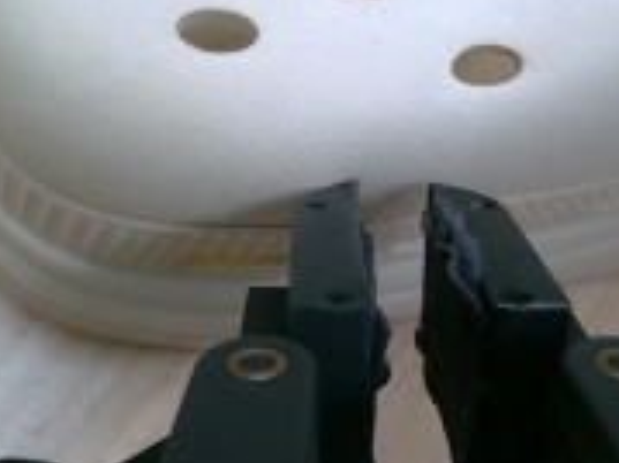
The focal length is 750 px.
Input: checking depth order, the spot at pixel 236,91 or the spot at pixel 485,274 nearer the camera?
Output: the spot at pixel 485,274
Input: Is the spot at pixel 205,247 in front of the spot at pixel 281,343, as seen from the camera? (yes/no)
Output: no
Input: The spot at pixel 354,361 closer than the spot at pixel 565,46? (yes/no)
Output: yes
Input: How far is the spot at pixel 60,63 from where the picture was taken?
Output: 4.0 inches
